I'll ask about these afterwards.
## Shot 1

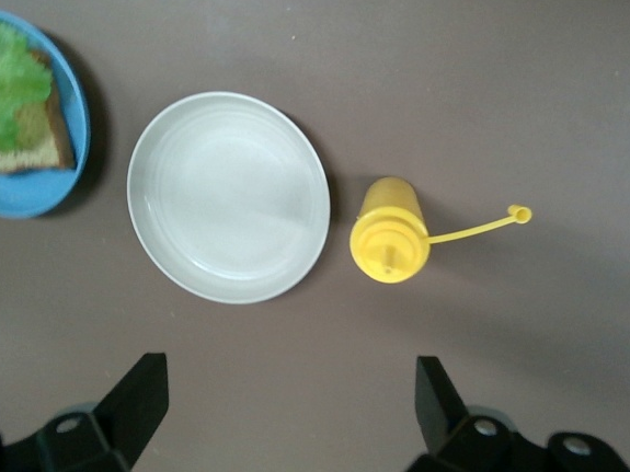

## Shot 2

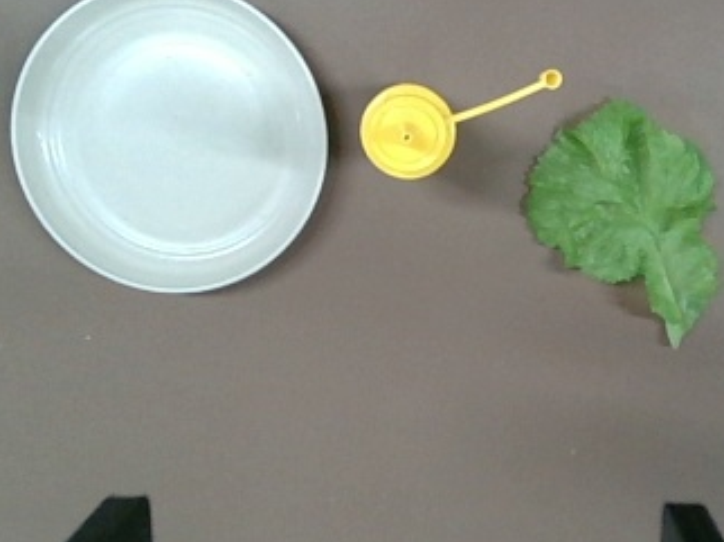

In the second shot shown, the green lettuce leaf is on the right.
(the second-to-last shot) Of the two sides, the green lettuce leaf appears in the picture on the left.
